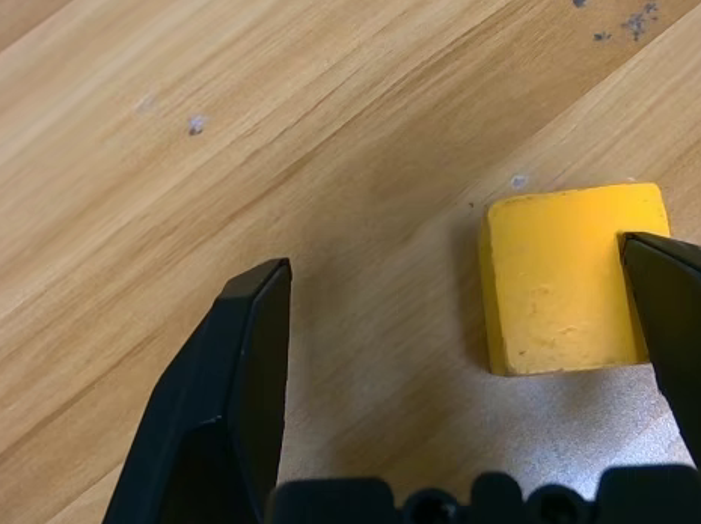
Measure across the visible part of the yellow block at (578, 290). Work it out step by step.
Physical size ≈ 3.9 cm
Opposite edges: (569, 189), (585, 369)
Size in pixels = sqrt((585 - 569)^2 + (369 - 189)^2) = 181 px
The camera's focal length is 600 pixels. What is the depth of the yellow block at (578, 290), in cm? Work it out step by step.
Depth = focal length * physical size / size in pixels = 600 * 3.9 / 181 = 12.9 cm
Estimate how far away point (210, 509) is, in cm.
7.9
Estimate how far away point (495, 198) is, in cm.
17.6
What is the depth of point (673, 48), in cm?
18.3
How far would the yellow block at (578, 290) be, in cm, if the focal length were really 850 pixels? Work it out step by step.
Depth = focal length * physical size / size in pixels = 850 * 3.9 / 181 = 18.3 cm
